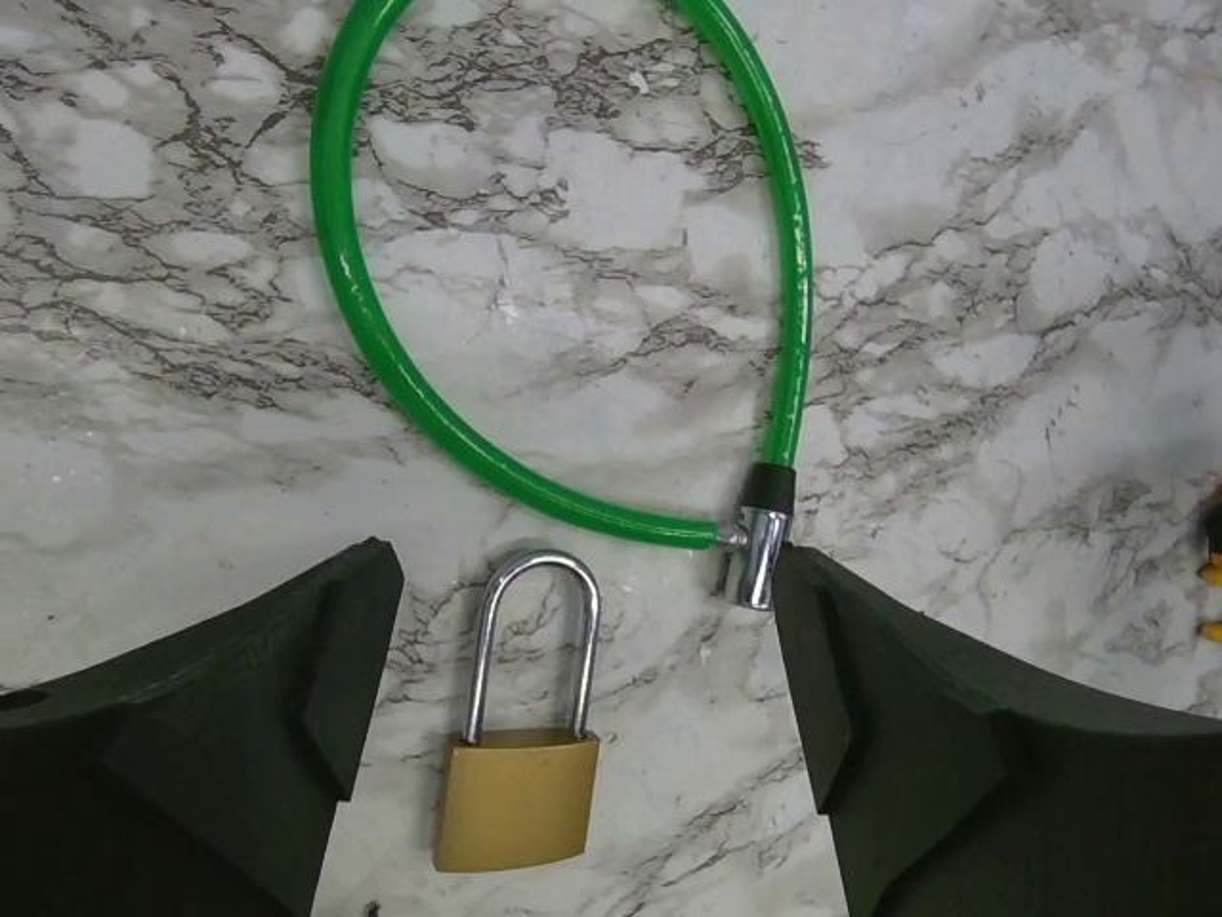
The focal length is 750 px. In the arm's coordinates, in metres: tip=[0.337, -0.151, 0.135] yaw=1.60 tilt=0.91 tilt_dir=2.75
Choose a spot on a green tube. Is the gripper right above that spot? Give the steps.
Green tube: pixel (363, 33)
Spot straight below the gripper: (435, 501)
Offset right in the image ≈ -0.024 m
Offset up in the image ≈ 0.143 m
Image right, in the arm's axes = (cos(yaw), sin(yaw)) = (cos(1.60), sin(1.60)) = (-0.029, 1.000)
Image up, in the arm's axes = (-sin(yaw), cos(yaw)) = (-1.000, -0.029)
Move = offset right * image right + offset up * image up = -0.024 * (-0.029, 1.000) + 0.143 * (-1.000, -0.029) = (-0.142, -0.028) m
Target = tip + move = (0.337, -0.151) + (-0.142, -0.028) = (0.195, -0.179) m
Length of the move = sqrt((-0.142)^2 + (-0.028)^2) = 0.145 m
Lined up (within 0.02 m)? 0.145 >= 0.02, so no
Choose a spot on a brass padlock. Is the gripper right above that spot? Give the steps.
Brass padlock: pixel (516, 784)
Spot straight below the gripper: (435, 501)
Offset right in the image ≈ 0.024 m
Offset up in the image ≈ -0.101 m
Image right, in the arm's axes = (cos(yaw), sin(yaw)) = (cos(1.60), sin(1.60)) = (-0.029, 1.000)
Image up, in the arm's axes = (-sin(yaw), cos(yaw)) = (-1.000, -0.029)
Move = offset right * image right + offset up * image up = 0.024 * (-0.029, 1.000) + (-0.101) * (-1.000, -0.029) = (0.100, 0.027) m
Target = tip + move = (0.337, -0.151) + (0.100, 0.027) = (0.437, -0.124) m
Length of the move = sqrt(0.100^2 + 0.027^2) = 0.104 m
Lined up (within 0.02 m)? 0.104 >= 0.02, so no
